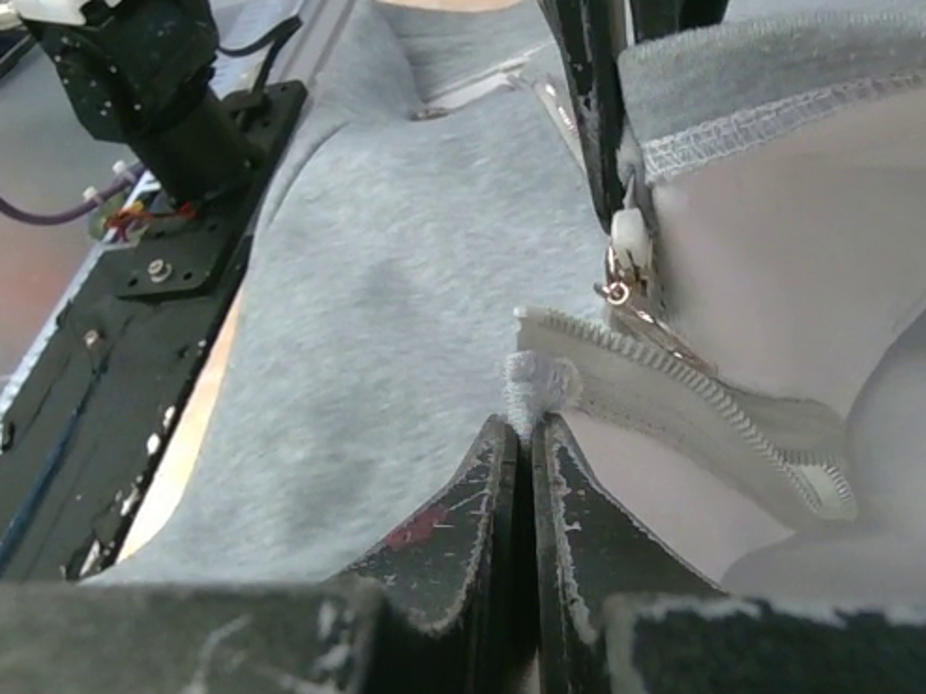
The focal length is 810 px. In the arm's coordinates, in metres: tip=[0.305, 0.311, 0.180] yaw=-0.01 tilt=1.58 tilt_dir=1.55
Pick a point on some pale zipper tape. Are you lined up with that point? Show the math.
Pale zipper tape: pixel (553, 376)
Where the gripper would land if it went straight down: (530, 434)
Gap right in the picture ≈ 0.007 m
Gap up in the picture ≈ 0.006 m
Picture right, in the arm's axes = (cos(yaw), sin(yaw)) = (cos(-0.01), sin(-0.01)) = (1.000, -0.010)
Picture up, in the arm's axes = (-sin(yaw), cos(yaw)) = (0.010, 1.000)
Move = gap right × picture right + gap up × picture up = 0.007 × (1.000, -0.010) + 0.006 × (0.010, 1.000) = (0.007, 0.006) m
Goal = tip + move = (0.305, 0.311) + (0.007, 0.006) = (0.312, 0.317) m
Distance to move = √(0.007² + 0.006²) = 0.009 m
Lined up (within 0.02 m)? 0.009 < 0.02, so yes
